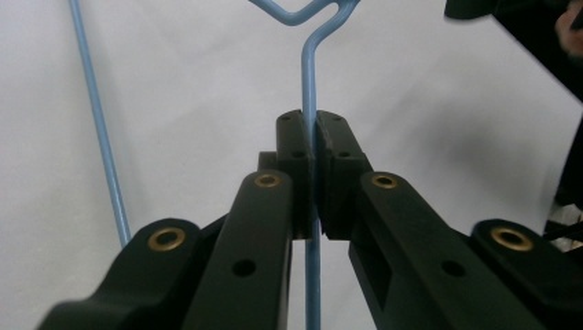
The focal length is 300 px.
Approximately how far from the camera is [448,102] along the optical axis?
286mm

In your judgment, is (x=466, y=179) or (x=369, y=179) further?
(x=466, y=179)

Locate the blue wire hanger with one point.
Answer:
(311, 83)

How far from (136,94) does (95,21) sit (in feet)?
0.178

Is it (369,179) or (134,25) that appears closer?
(369,179)

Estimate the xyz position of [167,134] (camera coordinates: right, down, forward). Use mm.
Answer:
(-69, -17, 164)

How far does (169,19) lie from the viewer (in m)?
0.196

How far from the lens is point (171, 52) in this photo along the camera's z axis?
186mm

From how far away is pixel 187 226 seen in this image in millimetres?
67

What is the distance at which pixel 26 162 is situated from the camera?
133 mm

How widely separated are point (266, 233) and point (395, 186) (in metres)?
0.037

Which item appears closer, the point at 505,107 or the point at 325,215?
the point at 325,215

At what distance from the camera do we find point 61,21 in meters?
0.167

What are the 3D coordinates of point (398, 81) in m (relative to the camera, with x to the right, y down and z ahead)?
(0.095, -0.075, 0.267)

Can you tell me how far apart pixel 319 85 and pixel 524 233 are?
7.08 inches

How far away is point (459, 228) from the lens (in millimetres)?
223

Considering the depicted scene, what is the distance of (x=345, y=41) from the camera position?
0.260 m

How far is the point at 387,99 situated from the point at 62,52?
223mm
